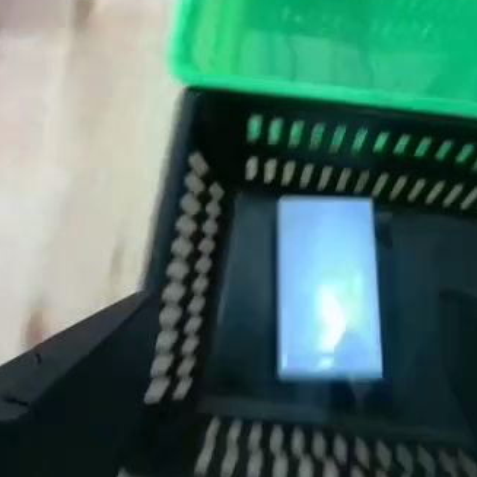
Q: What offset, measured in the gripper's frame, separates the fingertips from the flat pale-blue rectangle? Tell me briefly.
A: Looks like 0.014 m right, 0.027 m down and 0.046 m forward.
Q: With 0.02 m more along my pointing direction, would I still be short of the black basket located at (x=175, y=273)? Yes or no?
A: Yes
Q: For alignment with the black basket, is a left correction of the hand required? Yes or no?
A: Yes
